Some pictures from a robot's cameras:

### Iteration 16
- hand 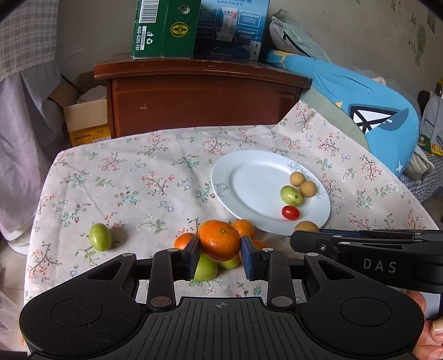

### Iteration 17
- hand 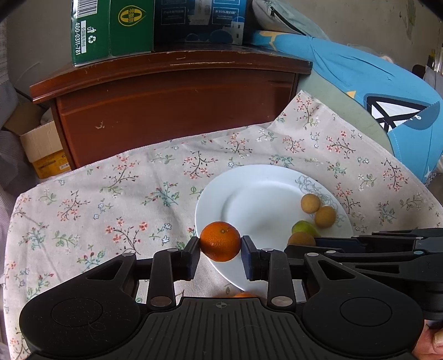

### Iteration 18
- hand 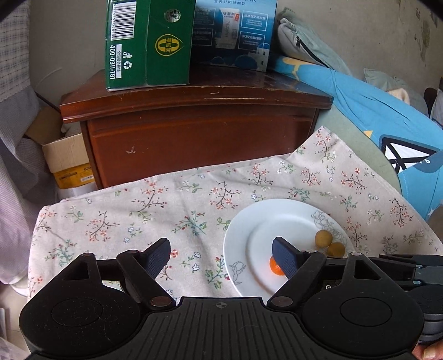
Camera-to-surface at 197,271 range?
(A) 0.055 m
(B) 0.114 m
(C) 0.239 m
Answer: (C)
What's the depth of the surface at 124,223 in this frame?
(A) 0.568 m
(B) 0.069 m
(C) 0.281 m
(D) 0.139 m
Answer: (C)
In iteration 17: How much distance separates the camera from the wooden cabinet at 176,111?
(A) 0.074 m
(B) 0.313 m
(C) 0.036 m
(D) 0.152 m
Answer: (B)
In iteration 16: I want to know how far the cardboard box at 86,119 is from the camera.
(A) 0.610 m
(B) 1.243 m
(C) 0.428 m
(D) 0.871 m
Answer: (C)
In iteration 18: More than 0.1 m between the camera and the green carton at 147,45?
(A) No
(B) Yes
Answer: (B)
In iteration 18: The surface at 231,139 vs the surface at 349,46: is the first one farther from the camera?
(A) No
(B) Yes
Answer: (A)
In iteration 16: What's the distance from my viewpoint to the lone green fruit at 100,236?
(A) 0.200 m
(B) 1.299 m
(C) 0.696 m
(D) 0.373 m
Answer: (A)
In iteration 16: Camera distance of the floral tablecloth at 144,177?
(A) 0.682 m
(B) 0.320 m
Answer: (B)
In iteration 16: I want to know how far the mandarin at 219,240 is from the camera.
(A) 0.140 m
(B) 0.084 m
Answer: (A)
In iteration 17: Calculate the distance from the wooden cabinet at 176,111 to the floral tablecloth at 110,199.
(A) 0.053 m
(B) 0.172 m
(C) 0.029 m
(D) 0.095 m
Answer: (B)
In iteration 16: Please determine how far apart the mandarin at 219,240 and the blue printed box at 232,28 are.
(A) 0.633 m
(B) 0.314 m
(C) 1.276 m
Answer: (A)
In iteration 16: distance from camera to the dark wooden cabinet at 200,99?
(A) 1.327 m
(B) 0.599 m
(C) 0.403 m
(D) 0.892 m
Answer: (C)
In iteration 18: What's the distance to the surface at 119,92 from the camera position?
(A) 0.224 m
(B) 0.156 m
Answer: (A)
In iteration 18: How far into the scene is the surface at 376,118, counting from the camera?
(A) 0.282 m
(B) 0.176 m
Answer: (A)
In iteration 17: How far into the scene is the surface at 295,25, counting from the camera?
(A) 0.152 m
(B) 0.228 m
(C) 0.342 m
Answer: (C)
